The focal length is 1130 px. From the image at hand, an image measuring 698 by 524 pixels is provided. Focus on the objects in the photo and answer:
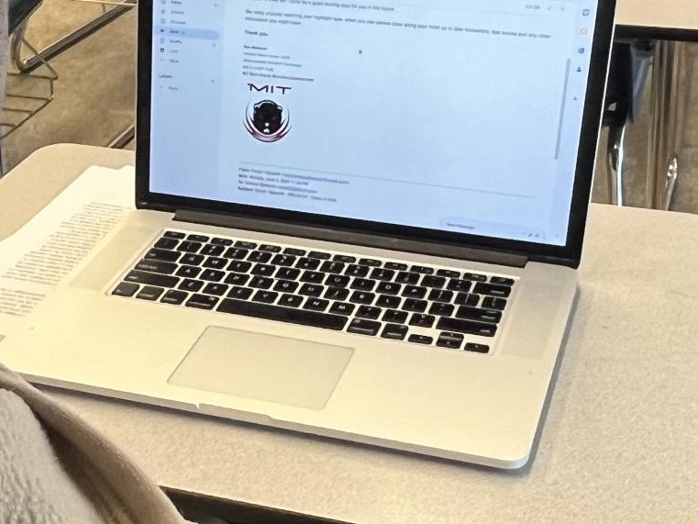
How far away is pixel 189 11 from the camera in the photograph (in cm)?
96

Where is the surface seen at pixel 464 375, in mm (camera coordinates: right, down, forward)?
(85, 83, 837)

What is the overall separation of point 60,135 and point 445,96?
2098 millimetres

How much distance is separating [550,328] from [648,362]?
3.1 inches

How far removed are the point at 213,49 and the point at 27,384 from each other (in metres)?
0.51

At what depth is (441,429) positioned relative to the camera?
79 centimetres

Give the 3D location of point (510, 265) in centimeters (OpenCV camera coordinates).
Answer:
(14, 0, 96)

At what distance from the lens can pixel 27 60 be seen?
10.7ft

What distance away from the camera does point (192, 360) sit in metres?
0.87

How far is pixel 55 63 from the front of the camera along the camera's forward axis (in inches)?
129

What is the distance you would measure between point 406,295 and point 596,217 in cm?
25

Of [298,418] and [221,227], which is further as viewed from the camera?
[221,227]

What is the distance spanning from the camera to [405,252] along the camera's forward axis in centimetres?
98

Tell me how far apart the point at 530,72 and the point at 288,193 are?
0.24 m

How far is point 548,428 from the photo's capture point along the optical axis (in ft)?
2.67

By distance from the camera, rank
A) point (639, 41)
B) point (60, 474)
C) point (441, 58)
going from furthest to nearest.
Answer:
1. point (639, 41)
2. point (441, 58)
3. point (60, 474)

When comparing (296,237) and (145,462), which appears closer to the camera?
(145,462)

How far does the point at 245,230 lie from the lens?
1.01 metres

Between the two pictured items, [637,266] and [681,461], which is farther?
[637,266]

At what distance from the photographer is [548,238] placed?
944 mm

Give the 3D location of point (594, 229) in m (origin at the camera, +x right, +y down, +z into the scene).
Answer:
(0.23, -0.03, 1.05)

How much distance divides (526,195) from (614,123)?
0.95 meters

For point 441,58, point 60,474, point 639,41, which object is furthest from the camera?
point 639,41
